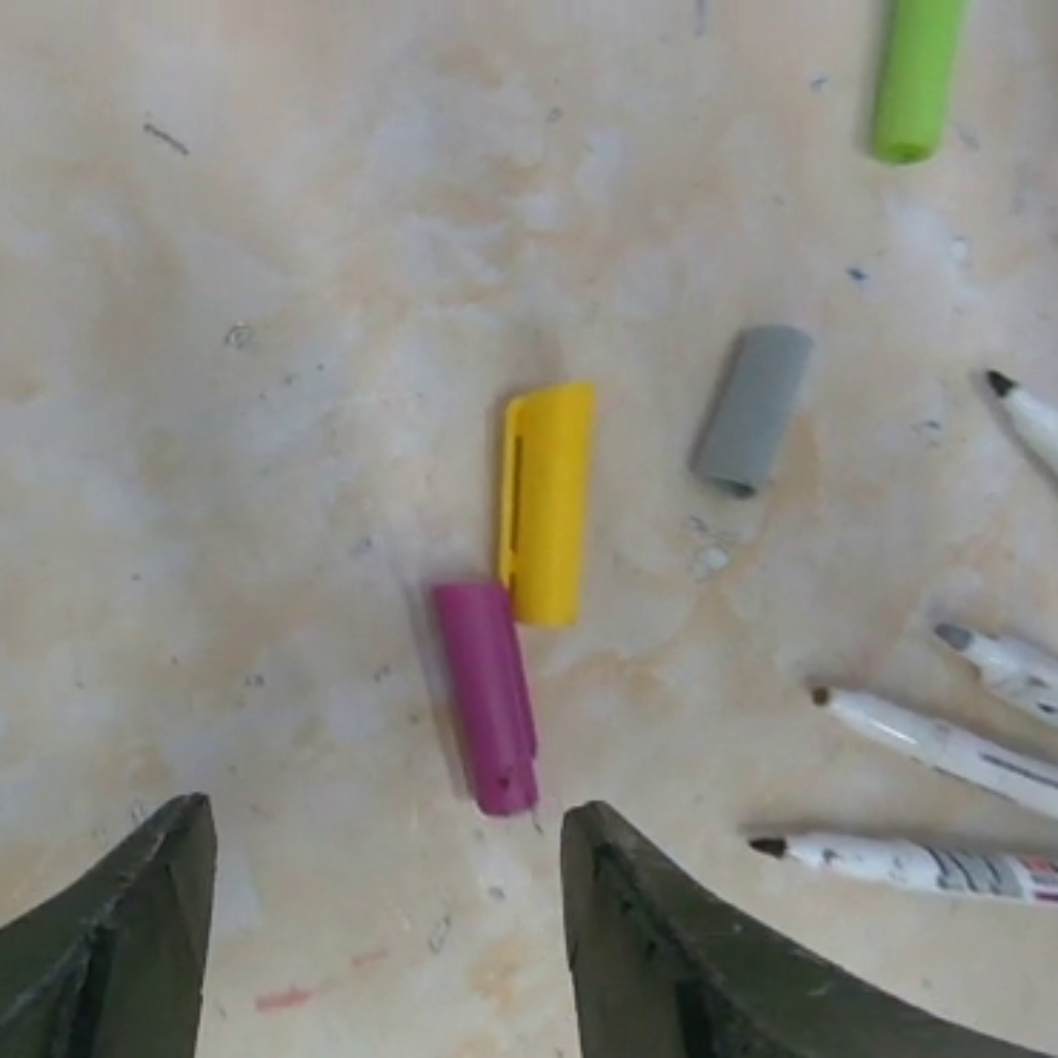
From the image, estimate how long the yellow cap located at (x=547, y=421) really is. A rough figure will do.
It's about 4 cm long.
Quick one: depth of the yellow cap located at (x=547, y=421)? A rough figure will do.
Approximately 19 cm.
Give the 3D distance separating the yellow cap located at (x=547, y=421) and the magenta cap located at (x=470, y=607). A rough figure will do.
That's roughly 3 cm.
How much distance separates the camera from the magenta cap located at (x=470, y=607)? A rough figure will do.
Somewhere near 19 cm.
